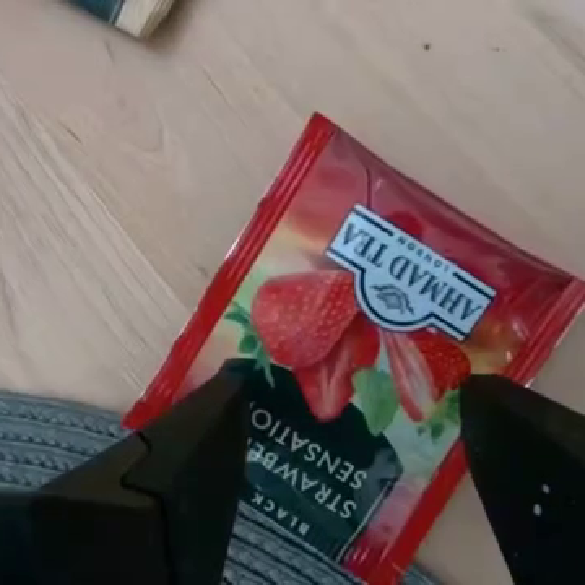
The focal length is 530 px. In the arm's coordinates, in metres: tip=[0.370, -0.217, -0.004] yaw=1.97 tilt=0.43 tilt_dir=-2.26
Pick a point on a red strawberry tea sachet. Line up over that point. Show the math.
Red strawberry tea sachet: at (376, 351)
Going straight down, the gripper lands at: (356, 386)
Offset right in the image ≈ 0.006 m
Offset up in the image ≈ 0.008 m
Image right, in the arm's axes = (cos(yaw), sin(yaw)) = (cos(1.97), sin(1.97)) = (-0.389, 0.921)
Image up, in the arm's axes = (-sin(yaw), cos(yaw)) = (-0.921, -0.389)
Move = offset right × image right + offset up × image up = 0.006 × (-0.389, 0.921) + 0.008 × (-0.921, -0.389) = (-0.010, 0.002) m
Target = tip + move = (0.370, -0.217) + (-0.010, 0.002) = (0.360, -0.215) m
Distance to move = √((-0.010)² + 0.002²) = 0.010 m
Lined up before the move (within 0.02 m)? 0.010 < 0.02, so yes
